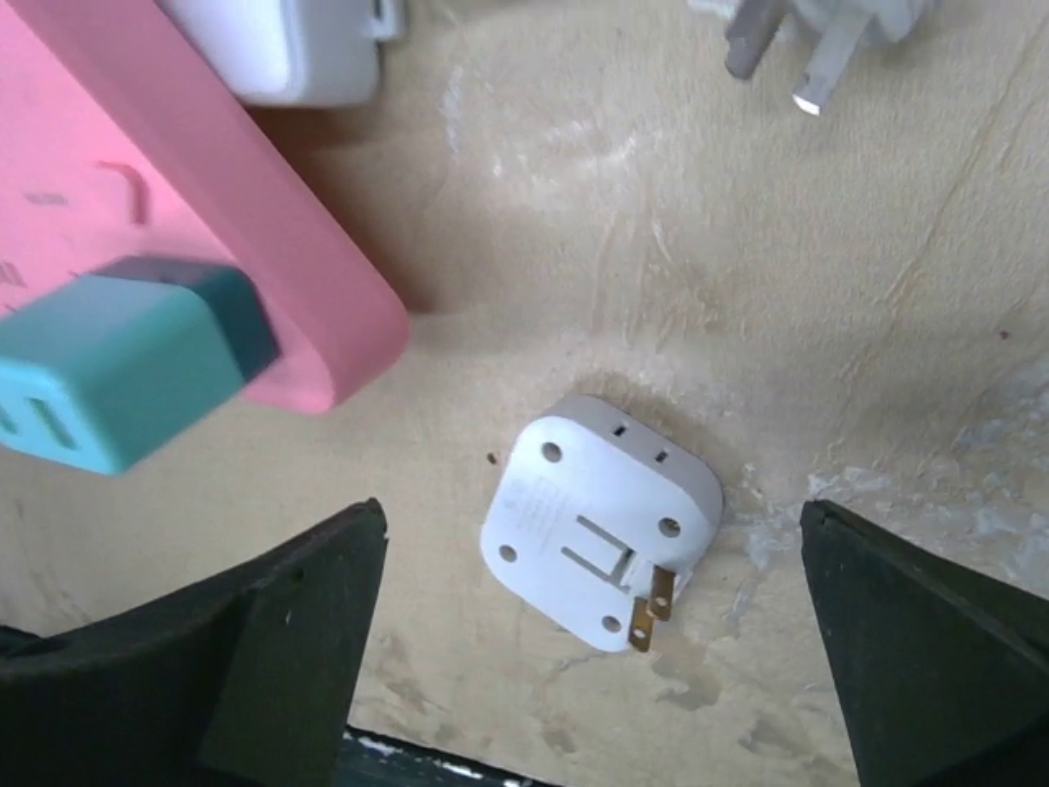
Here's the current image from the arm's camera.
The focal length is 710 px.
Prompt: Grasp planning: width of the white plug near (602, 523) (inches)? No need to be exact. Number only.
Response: 2

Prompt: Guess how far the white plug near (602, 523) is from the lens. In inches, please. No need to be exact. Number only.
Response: 7

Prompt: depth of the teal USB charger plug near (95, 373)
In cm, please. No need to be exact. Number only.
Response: 13

